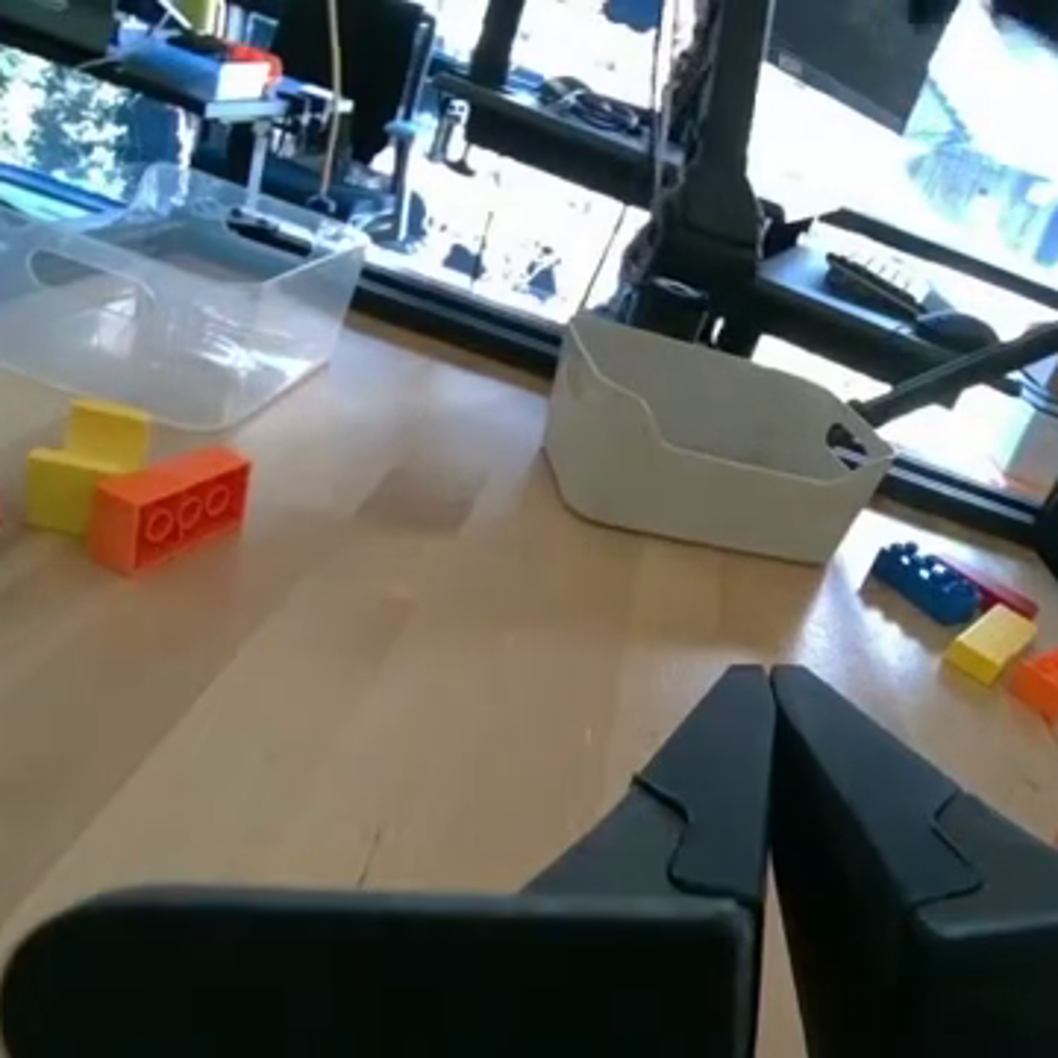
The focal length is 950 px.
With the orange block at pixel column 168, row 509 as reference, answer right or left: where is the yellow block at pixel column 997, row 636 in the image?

right

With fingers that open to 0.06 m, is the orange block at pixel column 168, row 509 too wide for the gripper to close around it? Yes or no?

no

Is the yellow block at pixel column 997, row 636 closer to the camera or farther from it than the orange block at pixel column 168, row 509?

farther

